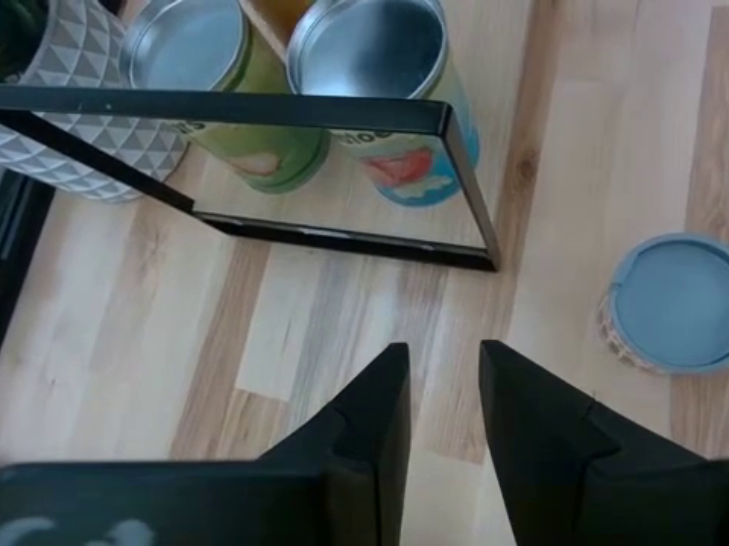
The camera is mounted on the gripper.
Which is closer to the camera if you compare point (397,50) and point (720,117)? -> point (397,50)
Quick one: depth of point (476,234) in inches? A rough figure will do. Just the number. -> 11
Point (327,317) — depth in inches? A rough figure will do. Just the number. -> 13
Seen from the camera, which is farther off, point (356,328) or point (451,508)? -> point (356,328)
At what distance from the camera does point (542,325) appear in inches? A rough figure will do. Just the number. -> 11
